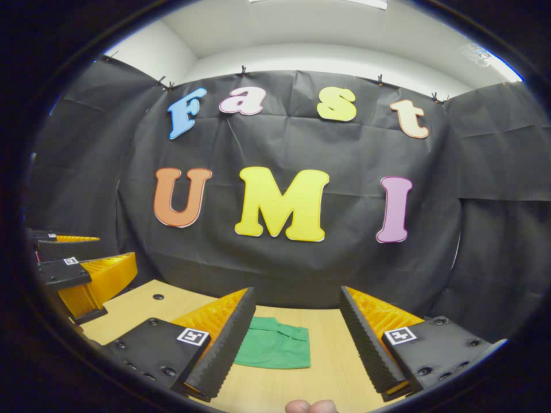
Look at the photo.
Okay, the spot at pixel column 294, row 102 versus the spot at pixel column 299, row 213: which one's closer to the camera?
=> the spot at pixel column 299, row 213
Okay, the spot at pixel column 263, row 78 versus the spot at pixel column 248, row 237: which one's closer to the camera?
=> the spot at pixel column 248, row 237
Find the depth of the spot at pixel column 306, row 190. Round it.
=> 70cm
